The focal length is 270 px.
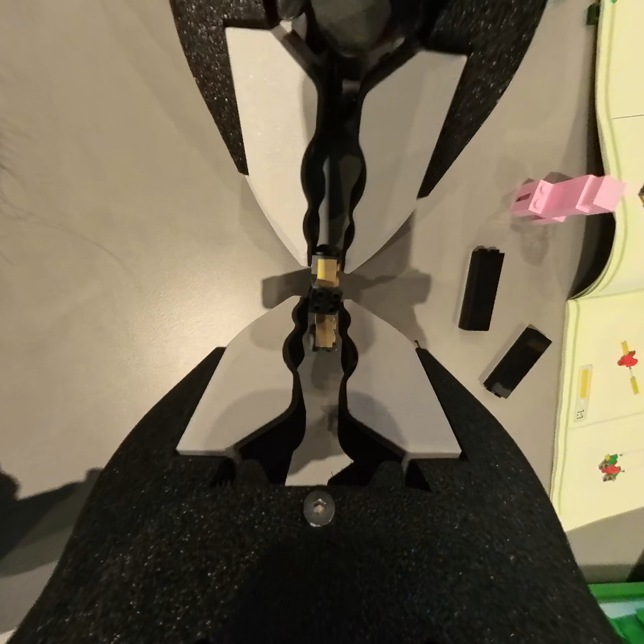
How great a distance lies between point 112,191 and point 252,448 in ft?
0.490

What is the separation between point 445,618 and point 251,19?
0.434ft

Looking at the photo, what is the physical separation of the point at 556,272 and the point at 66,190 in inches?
11.21

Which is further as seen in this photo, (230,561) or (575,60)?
(575,60)

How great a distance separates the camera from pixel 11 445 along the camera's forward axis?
16.1cm

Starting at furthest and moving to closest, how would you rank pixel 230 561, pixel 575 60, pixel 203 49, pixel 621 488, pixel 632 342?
pixel 621 488
pixel 632 342
pixel 575 60
pixel 203 49
pixel 230 561

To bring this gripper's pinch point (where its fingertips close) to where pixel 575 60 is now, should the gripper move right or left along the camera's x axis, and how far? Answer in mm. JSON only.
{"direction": "right", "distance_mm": 138}

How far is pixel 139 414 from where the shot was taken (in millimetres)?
166

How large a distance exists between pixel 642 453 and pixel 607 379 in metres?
0.087

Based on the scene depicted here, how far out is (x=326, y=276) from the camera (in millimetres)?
142

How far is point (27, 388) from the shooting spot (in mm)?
154

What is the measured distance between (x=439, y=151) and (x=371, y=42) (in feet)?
0.141

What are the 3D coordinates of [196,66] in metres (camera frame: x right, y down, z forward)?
(-0.038, -0.076, 0.081)

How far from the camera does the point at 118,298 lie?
0.149m

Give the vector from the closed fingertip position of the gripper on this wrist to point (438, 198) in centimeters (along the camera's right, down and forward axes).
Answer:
(6.7, -6.2, 1.3)

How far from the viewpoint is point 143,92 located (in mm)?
128

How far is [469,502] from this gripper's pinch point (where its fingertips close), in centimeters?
10.5

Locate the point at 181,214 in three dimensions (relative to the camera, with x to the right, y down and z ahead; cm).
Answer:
(-7.4, -5.7, 14.2)

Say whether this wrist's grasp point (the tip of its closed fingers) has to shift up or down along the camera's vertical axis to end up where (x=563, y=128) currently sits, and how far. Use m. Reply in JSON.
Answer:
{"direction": "up", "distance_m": 0.101}

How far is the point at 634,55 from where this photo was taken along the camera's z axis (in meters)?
0.146

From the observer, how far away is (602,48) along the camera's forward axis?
0.143 meters

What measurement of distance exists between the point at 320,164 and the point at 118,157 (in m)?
0.100

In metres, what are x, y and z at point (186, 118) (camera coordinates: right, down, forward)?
(-0.066, -0.100, 0.132)

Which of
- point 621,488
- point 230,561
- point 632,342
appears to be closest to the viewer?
point 230,561

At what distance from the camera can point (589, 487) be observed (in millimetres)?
225

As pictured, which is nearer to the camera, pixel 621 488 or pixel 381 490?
pixel 381 490
